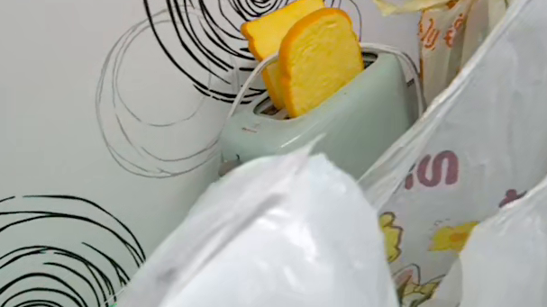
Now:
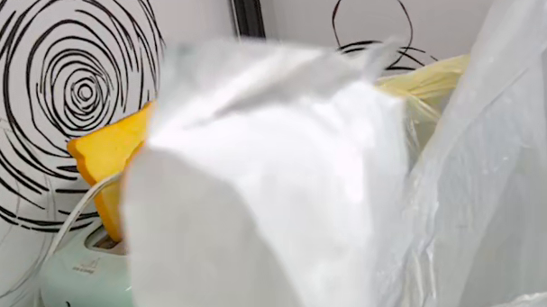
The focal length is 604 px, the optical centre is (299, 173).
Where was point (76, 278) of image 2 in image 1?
[243, 136]
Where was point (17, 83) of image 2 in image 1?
out of view
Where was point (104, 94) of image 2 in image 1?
out of view
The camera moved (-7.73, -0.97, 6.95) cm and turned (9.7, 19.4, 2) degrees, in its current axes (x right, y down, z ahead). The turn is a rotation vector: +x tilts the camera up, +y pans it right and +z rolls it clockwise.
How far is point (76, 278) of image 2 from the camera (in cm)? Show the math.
Same point in image 1: (243, 136)
Lens distortion: small, but non-square pixels can throw off triangulation
Estimated depth ≈ 50.0 cm
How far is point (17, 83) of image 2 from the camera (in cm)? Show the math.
Same point in image 1: out of view, so can't triangulate
Estimated depth ≈ 63.9 cm
